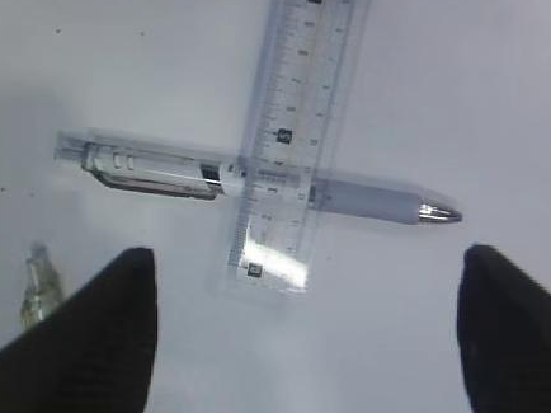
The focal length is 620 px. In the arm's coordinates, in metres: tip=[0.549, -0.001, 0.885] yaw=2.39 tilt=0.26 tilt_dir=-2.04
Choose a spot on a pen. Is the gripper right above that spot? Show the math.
Pen: at (122, 167)
Going straight down, the gripper lands at: (325, 182)
Offset right in the image ~ -0.073 m
Offset up in the image ~ 0.005 m
Image right, in the arm's axes = (cos(yaw), sin(yaw)) = (cos(2.39), sin(2.39)) = (-0.731, 0.683)
Image up, in the arm's axes = (-sin(yaw), cos(yaw)) = (-0.683, -0.731)
Move = offset right * image right + offset up * image up = -0.073 * (-0.731, 0.683) + 0.005 * (-0.683, -0.731) = (0.050, -0.054) m
Goal = tip + move = (0.549, -0.001) + (0.050, -0.054) = (0.599, -0.055) m
Distance to move = sqrt(0.050**2 + (-0.054)**2) = 0.074 m
Lined up (within 0.02 m)? 0.074 >= 0.02, so no
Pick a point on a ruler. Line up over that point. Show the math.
Ruler: at (319, 13)
Going straight down, the gripper lands at: (325, 182)
Offset right in the image ~ -0.004 m
Offset up in the image ~ 0.060 m
Image right, in the arm's axes = (cos(yaw), sin(yaw)) = (cos(2.39), sin(2.39)) = (-0.731, 0.683)
Image up, in the arm's axes = (-sin(yaw), cos(yaw)) = (-0.683, -0.731)
Move = offset right * image right + offset up * image up = -0.004 * (-0.731, 0.683) + 0.060 * (-0.683, -0.731) = (-0.038, -0.047) m
Goal = tip + move = (0.549, -0.001) + (-0.038, -0.047) = (0.511, -0.048) m
Distance to move = sqrt((-0.038)**2 + (-0.047)**2) = 0.060 m
Already lined up (within 0.02 m)? 0.060 >= 0.02, so no
